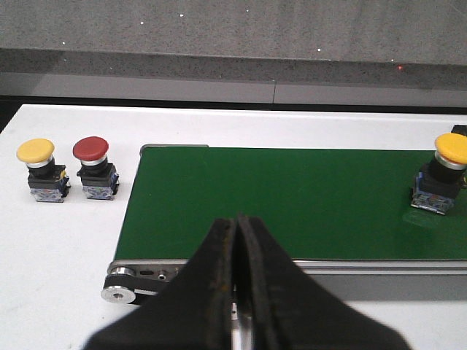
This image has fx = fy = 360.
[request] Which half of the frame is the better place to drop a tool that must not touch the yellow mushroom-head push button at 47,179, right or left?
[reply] Right
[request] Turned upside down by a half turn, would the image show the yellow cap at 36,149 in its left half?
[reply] No
